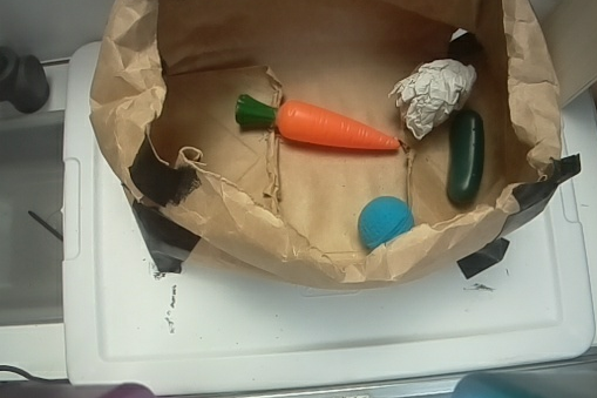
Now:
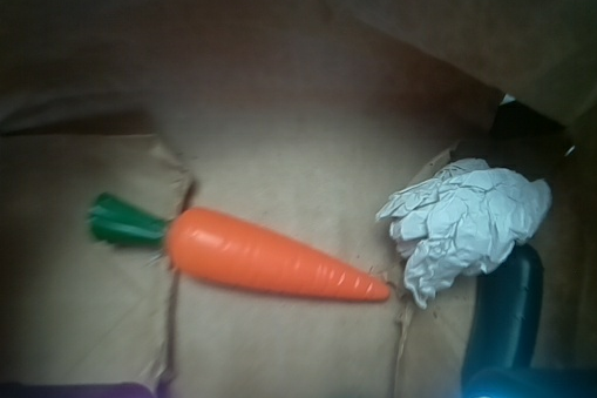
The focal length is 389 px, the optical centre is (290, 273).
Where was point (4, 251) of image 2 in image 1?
[175, 138]
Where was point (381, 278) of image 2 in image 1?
[394, 139]
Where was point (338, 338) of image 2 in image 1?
[372, 174]
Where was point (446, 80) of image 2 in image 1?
[418, 30]
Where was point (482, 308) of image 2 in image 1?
[453, 150]
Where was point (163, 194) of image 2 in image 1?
[268, 99]
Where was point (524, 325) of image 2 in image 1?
[477, 152]
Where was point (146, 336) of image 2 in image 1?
[262, 178]
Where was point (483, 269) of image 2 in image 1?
[446, 112]
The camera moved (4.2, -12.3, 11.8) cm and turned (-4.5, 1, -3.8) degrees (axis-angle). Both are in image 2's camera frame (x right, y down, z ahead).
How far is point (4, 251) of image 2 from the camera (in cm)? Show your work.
In image 1: (175, 138)
Lens distortion: too large to triangulate
Estimated depth ≈ 16.6 cm
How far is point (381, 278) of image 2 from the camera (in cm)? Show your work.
In image 1: (394, 139)
Lens distortion: small
Corrected for the turn = (394, 139) rotated by (4.5, -1, 3.8) degrees = (400, 112)
Shift in y = 112 - 278 = -166 px
Pixels from centre = 112 - 273 = -161 px
Depth = (focal length * move down - pixels from centre * move ahead) / shift = (389 * (-12.3) - (-161) * 11.8) / (-166) = (-4784.7 - (-1899.8)) / (-166) = -2884.9 / (-166) = 17.4 cm
